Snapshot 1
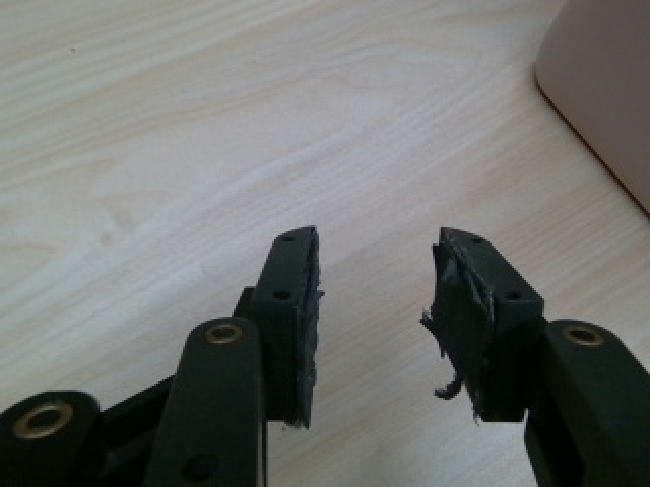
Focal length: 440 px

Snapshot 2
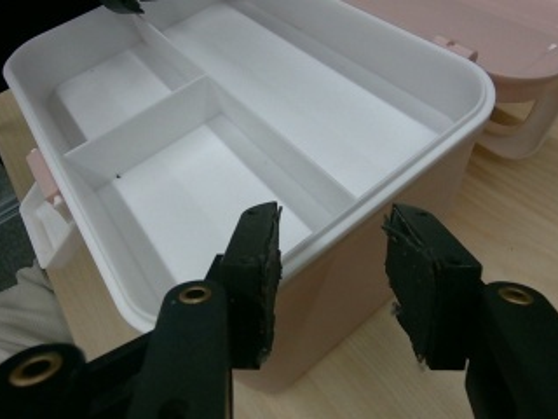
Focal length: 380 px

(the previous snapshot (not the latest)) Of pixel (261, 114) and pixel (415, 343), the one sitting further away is pixel (261, 114).
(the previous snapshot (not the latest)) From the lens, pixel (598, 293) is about 15.7 centimetres away.
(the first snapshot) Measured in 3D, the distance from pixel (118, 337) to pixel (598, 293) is 16.8 centimetres.
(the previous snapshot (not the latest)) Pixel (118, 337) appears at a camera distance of 14.6 centimetres.
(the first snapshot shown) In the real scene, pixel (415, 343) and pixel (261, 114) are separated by 10.5 centimetres, point to point.
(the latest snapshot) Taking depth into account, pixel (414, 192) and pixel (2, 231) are 140.5 centimetres apart.
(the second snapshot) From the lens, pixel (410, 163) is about 12.3 centimetres away.
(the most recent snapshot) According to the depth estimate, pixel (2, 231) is 121.1 centimetres from the camera.
